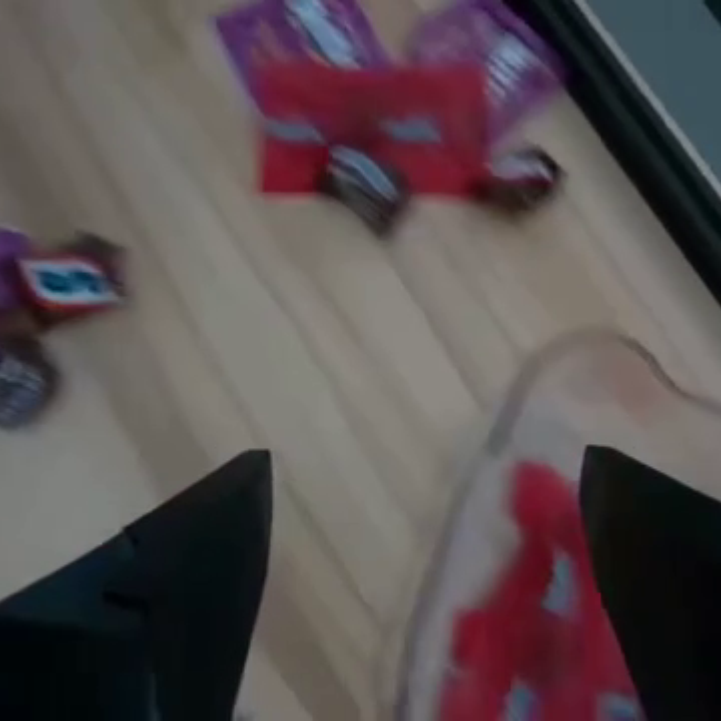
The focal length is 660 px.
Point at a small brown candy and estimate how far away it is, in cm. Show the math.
Position in the image: (365, 183)
Edges: (329, 158), (400, 213)
Size in the image = sqrt((400 - 329)^2 + (213 - 158)^2) = 90 px
Real size ≈ 4.1 cm
Depth = focal length * real size / size in the image = 660 * 4.1 / 90 = 30.1 cm
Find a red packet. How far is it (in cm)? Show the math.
Position in the image: (405, 113)
Edges: (262, 127), (485, 130)
Size in the image = sqrt((485 - 262)^2 + (130 - 127)^2) = 223 px
Real size ≈ 10.9 cm
Depth = focal length * real size / size in the image = 660 * 10.9 / 223 = 32.3 cm
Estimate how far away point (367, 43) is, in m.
0.330
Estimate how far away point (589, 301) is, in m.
0.315
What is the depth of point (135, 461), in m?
0.284
